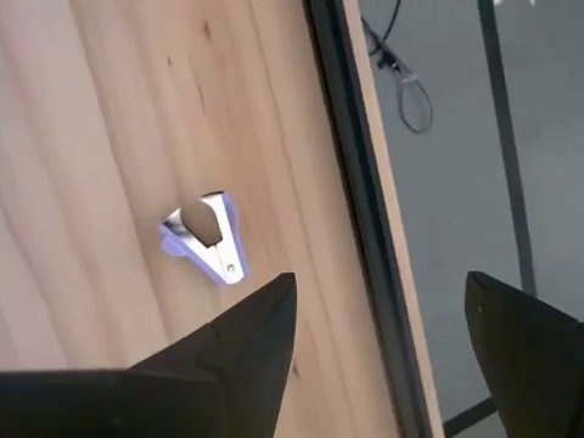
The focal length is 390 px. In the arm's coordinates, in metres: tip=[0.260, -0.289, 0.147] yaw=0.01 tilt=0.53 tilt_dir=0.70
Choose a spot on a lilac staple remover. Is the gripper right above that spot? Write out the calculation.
Lilac staple remover: pixel (225, 253)
Going straight down, the gripper lands at: (256, 241)
Offset right in the image ≈ -0.024 m
Offset up in the image ≈ -0.004 m
Image right, in the arm's axes = (cos(yaw), sin(yaw)) = (cos(0.01), sin(0.01)) = (1.000, 0.010)
Image up, in the arm's axes = (-sin(yaw), cos(yaw)) = (-0.010, 1.000)
Move = offset right × image right + offset up × image up = -0.024 × (1.000, 0.010) + (-0.004) × (-0.010, 1.000) = (-0.024, -0.004) m
Target = tip + move = (0.260, -0.289) + (-0.024, -0.004) = (0.236, -0.293) m
Length of the move = √((-0.024)² + (-0.004)²) = 0.024 m
Lined up (within 0.02 m)? 0.024 ≥ 0.02, so no
